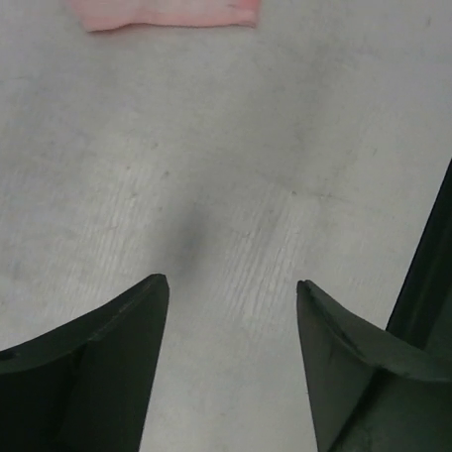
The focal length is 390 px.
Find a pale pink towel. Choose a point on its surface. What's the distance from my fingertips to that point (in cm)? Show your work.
Where the fingertips would meet: at (230, 287), depth ≈ 14.9 cm
Pale pink towel: at (207, 15), depth ≈ 24.8 cm
Ahead = object depth - fingertip depth = 24.8 - 14.9 = 9.9 cm
Right of the fingertips ≈ -1.8 cm
Down from the fingertips ≈ -16.2 cm
Total distance = sqrt(ahead^2 + right^2 + down^2) = sqrt(9.9^2 + (-1.8)^2 + (-16.2)^2) = 19.1 cm
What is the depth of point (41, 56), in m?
0.24
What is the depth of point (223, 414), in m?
0.29
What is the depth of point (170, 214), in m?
0.26
